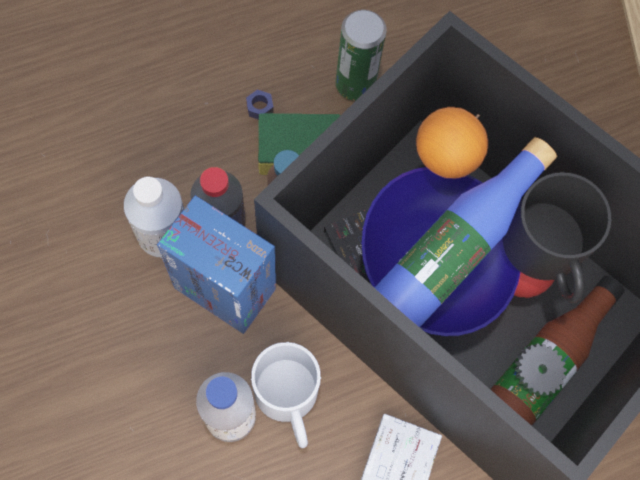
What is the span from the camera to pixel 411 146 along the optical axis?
1.123m

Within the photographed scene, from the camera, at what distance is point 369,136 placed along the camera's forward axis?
3.230 feet

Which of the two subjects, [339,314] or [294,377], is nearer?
[339,314]

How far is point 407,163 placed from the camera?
3.657 ft

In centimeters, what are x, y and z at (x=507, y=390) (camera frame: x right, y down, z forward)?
(20.6, 16.5, 96.6)

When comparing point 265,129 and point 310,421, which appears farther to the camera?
point 265,129

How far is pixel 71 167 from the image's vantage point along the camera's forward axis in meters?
1.097

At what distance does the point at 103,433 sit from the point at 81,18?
0.549m

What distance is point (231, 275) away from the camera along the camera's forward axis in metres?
0.892

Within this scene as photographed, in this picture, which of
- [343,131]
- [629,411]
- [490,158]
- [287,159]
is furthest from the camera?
[490,158]

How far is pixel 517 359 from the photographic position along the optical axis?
99.5 cm

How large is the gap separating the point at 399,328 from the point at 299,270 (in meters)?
0.155

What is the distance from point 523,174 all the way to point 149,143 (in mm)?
483

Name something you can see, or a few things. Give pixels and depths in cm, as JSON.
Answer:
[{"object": "bottle", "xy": [226, 406], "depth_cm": 84.7}]

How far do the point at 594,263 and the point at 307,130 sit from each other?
38.9cm

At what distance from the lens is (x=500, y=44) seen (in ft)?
3.881

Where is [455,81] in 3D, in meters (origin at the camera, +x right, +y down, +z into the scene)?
(0.155, -0.182, 1.007)

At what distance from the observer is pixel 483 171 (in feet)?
3.657
